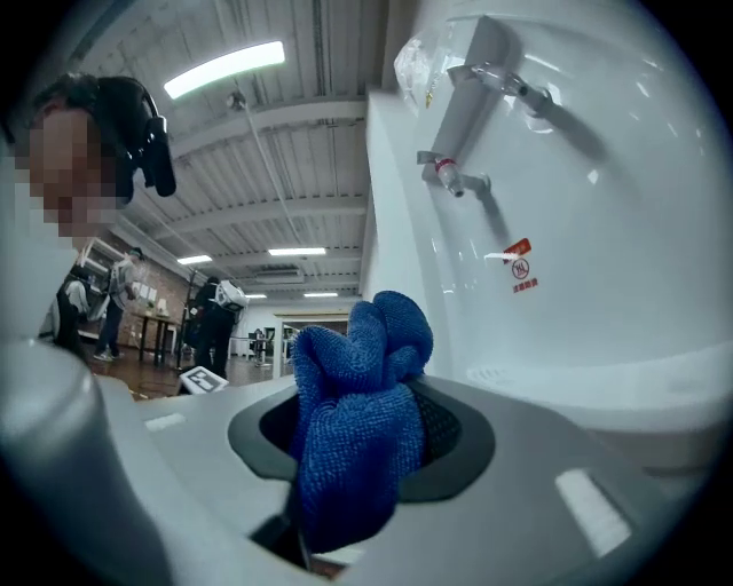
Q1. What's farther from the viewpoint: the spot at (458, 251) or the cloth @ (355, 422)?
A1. the spot at (458, 251)

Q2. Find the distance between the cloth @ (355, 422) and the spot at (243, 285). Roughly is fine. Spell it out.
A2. five hundred fifty-seven centimetres

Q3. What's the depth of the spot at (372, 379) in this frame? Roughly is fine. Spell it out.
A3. eight centimetres

